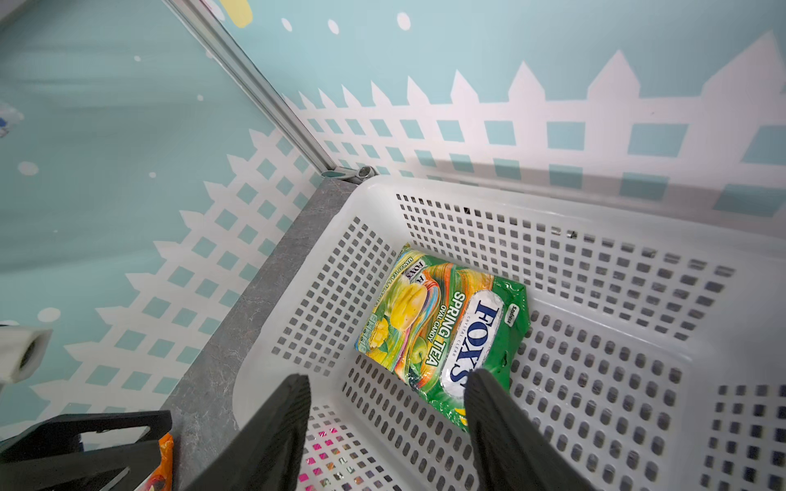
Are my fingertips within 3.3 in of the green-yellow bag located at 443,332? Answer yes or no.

No.

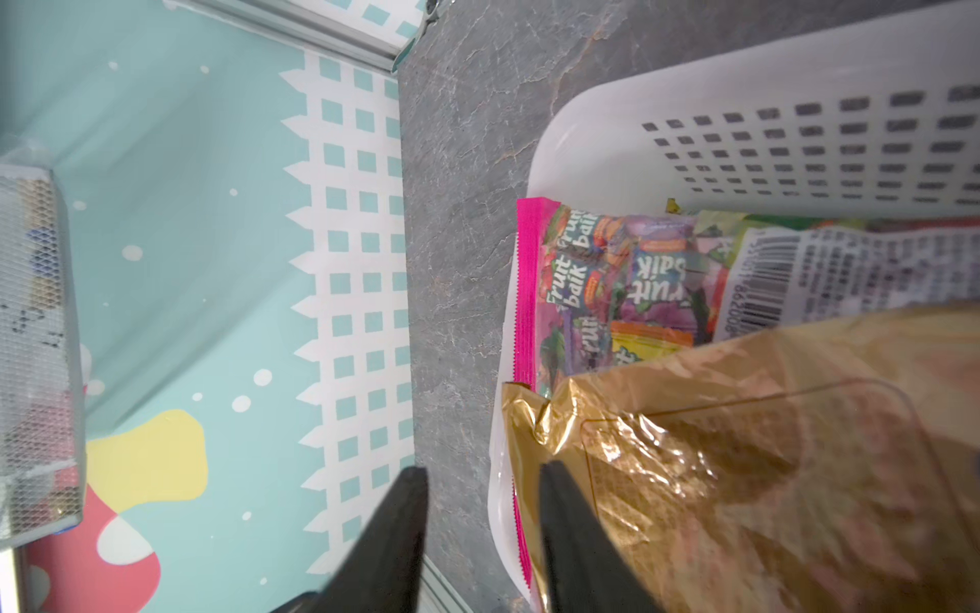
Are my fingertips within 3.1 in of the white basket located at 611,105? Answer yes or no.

No.

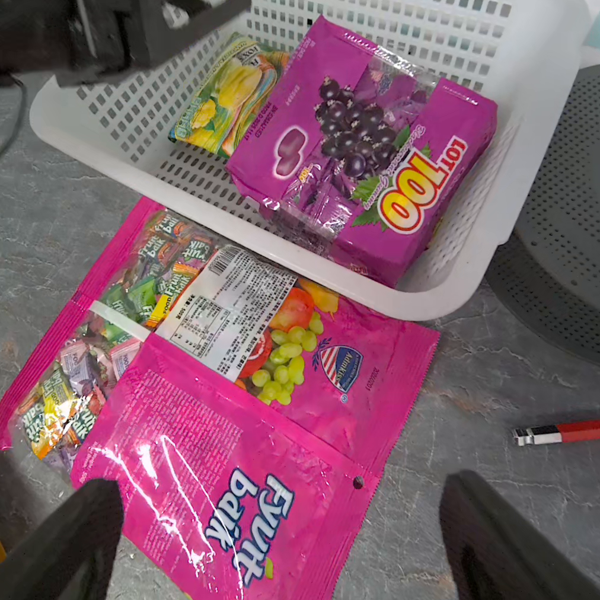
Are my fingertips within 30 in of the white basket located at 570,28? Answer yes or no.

Yes.

